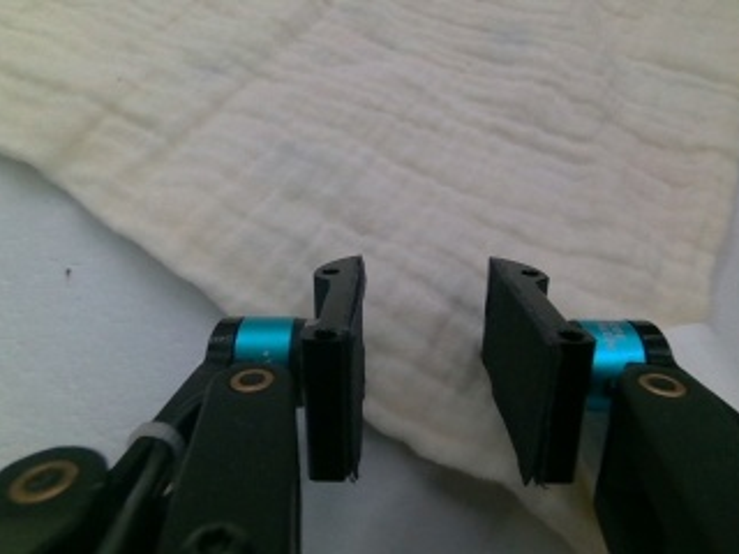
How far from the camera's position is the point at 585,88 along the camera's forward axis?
156 mm

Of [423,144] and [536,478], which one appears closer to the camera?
[536,478]

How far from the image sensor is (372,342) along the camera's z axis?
0.372 ft

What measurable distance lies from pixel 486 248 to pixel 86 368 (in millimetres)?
97

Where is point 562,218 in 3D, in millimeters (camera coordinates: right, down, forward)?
(51, -16, 132)

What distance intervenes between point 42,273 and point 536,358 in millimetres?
114

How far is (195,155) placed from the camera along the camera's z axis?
0.139m

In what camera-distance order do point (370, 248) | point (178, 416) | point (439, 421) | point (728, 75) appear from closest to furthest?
1. point (178, 416)
2. point (439, 421)
3. point (370, 248)
4. point (728, 75)

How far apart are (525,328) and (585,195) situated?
0.075 m

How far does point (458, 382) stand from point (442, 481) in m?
0.021

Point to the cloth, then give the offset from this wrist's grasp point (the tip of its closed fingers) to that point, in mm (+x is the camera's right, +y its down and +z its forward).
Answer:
(407,151), offset (0, -43, 29)

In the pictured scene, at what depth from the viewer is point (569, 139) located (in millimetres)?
146

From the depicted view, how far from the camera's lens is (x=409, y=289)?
0.395 feet

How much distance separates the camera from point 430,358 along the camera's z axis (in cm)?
11.2

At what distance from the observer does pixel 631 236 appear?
0.130m

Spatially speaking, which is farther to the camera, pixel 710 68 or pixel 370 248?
pixel 710 68

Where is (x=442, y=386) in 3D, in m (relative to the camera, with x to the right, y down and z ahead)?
(0.016, 0.024, 0.110)

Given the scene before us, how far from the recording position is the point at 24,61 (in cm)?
15.6
